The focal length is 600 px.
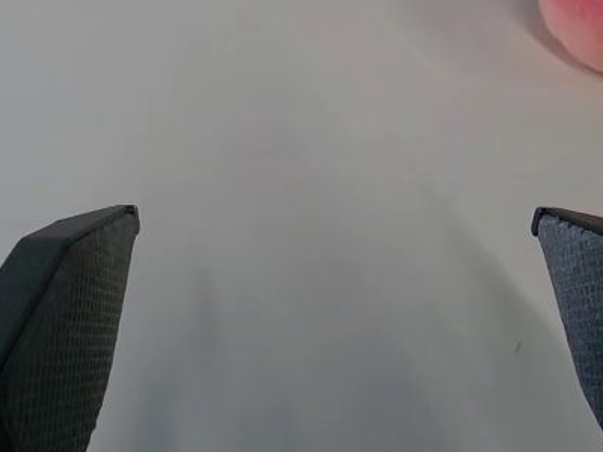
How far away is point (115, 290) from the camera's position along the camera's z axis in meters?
0.094

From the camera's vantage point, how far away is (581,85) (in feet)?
0.708

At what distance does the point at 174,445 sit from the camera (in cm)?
13.0

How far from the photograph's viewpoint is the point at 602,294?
3.32 inches

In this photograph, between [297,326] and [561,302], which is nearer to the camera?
[561,302]

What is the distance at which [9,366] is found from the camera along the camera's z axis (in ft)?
0.199

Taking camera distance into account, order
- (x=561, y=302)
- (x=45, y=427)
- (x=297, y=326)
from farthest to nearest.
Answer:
(x=297, y=326), (x=561, y=302), (x=45, y=427)

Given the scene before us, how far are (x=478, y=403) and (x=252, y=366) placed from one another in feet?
0.170

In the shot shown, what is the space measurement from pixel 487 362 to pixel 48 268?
0.351 feet

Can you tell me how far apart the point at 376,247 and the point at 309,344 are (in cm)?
3.6

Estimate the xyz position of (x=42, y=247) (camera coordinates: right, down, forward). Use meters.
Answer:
(-0.033, 0.003, 0.075)

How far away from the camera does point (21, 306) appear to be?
0.066 meters

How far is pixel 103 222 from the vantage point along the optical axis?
9.0cm

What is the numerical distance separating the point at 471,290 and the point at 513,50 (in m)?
0.118

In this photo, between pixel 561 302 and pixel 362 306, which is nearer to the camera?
pixel 561 302

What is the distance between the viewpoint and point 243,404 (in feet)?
0.450

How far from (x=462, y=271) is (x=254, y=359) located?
0.197 ft

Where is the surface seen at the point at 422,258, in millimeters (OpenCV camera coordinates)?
(33, 9, 165)

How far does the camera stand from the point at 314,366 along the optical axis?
0.470ft

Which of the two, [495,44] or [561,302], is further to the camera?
[495,44]

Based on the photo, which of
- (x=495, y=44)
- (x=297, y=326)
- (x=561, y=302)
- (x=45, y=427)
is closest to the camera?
(x=45, y=427)

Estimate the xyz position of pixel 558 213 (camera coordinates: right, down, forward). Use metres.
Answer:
(0.042, -0.002, 0.099)
